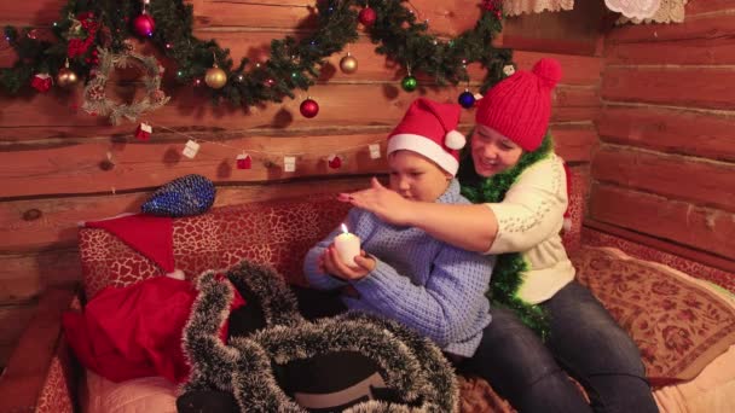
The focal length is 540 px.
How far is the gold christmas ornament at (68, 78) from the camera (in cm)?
171.5
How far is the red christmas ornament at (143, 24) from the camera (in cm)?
175.0
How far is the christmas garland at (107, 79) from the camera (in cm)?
179.2
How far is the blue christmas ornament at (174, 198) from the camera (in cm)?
191.0
